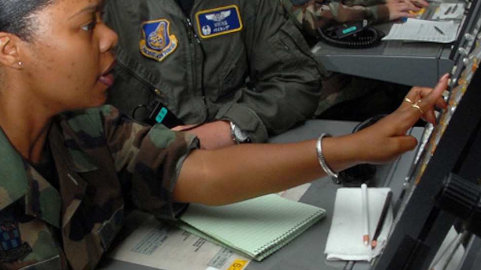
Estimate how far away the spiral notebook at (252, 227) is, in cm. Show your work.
Edges: (190, 230), (326, 212)
Physical size across the view ~ 26.2 cm
Size in the image = sqrt((326 - 190)**2 + (230 - 212)**2) = 137 px
Focal length ~ 680 px
Distance from the camera = focal length * physical size / size in the image = 680 * 26.2 / 137 = 130.0 cm
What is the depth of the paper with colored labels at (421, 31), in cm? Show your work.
Edges: (390, 29), (458, 32)
Physical size across the view ~ 23.7 cm
Size in the image = sqrt((458 - 390)**2 + (32 - 29)**2) = 68 px
Distance from the camera = focal length * physical size / size in the image = 680 * 23.7 / 68 = 237.0 cm
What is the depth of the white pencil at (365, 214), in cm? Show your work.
Edges: (364, 183), (366, 246)
Physical size across the view ~ 11.8 cm
Size in the image = sqrt((366 - 364)**2 + (246 - 183)**2) = 63 px
Distance from the camera = focal length * physical size / size in the image = 680 * 11.8 / 63 = 127.4 cm
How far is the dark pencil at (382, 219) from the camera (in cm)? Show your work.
Edges: (391, 191), (371, 249)
Physical size across the view ~ 11.3 cm
Size in the image = sqrt((391 - 371)**2 + (249 - 191)**2) = 61 px
Distance from the camera = focal length * physical size / size in the image = 680 * 11.3 / 61 = 126.0 cm
